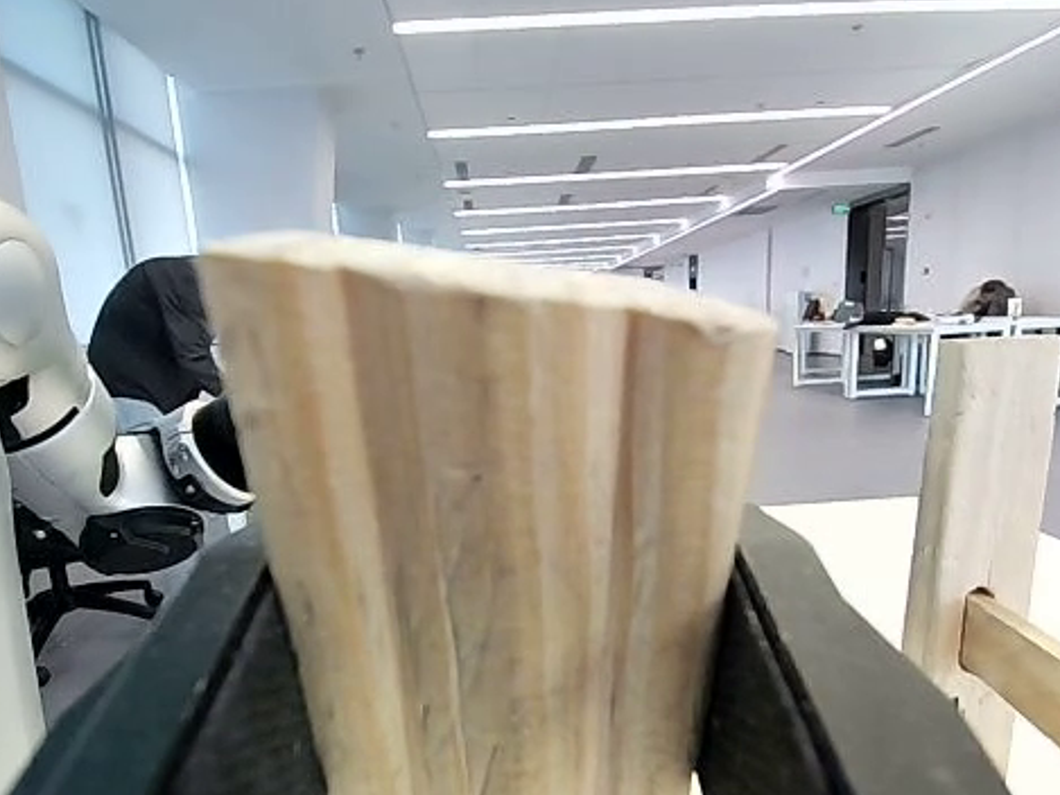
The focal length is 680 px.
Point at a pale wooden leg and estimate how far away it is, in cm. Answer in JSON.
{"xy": [991, 439], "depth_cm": 18.4}
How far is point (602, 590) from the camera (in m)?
0.067
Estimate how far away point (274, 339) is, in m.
0.059
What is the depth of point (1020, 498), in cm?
19.1
